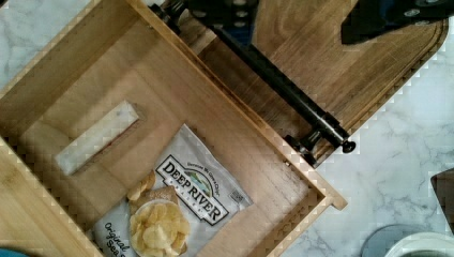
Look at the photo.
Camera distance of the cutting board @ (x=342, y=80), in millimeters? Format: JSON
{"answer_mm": 444}
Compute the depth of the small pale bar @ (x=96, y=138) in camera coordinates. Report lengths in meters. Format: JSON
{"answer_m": 0.419}
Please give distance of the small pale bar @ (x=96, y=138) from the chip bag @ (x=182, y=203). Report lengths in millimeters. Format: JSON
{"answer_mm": 138}
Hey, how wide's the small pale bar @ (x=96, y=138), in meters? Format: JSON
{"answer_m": 0.032}
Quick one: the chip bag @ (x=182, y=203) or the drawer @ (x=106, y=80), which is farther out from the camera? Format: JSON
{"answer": "drawer"}
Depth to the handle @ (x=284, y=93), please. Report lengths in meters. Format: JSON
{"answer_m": 0.380}
